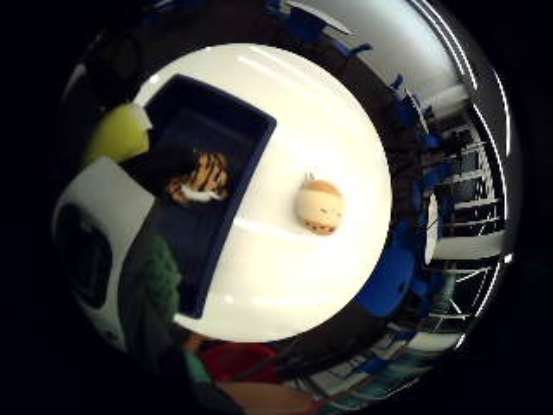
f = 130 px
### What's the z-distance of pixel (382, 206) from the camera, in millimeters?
498 millimeters.

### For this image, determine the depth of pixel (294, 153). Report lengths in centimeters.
32.6 centimeters.

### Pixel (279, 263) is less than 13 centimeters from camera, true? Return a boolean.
False

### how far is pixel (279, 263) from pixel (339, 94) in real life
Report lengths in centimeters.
66.6 centimeters.

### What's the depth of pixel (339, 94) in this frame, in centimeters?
42.1 centimeters.

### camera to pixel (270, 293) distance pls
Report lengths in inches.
11.1 inches.

